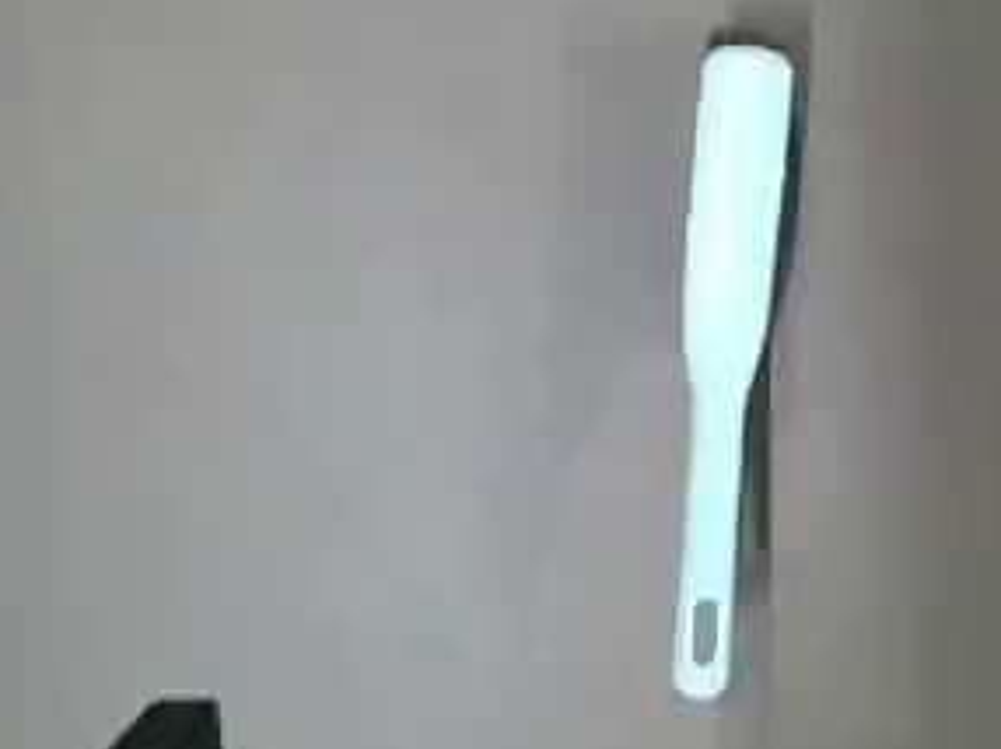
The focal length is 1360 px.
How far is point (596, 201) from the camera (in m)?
0.62
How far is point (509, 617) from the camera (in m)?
0.65
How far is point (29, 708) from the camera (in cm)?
65.7
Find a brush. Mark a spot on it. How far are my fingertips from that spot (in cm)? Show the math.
Where the fingertips would meet: at (630, 729), depth ≈ 15.6 cm
Brush: at (733, 337), depth ≈ 58.1 cm
Ahead = object depth − fingertip depth = 58.1 − 15.6 = 42.5 cm
Right of the fingertips ≈ 2.1 cm
Down from the fingertips ≈ -3.0 cm
Total distance = √(ahead² + right² + down²) = √(42.5² + 2.1² + (-3.0)²) = 42.7 cm
